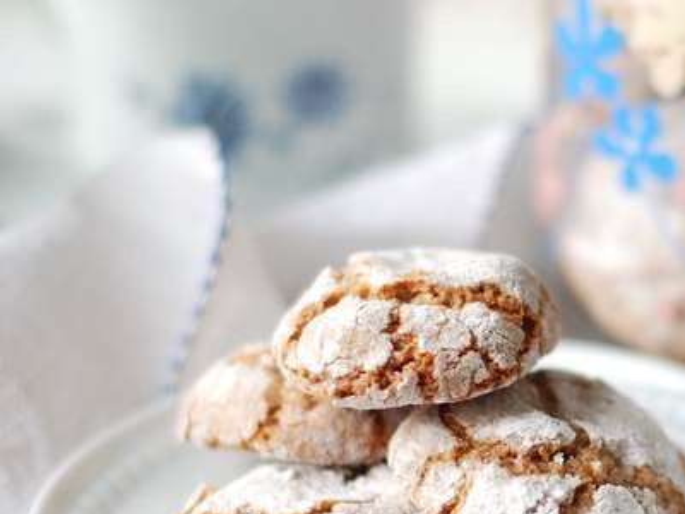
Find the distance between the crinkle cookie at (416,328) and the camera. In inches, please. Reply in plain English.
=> From the lens, the crinkle cookie at (416,328) is about 13.9 inches away.
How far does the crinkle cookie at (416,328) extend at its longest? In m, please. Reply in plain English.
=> In the real world, the longest dimension of the crinkle cookie at (416,328) is about 0.048 meters.
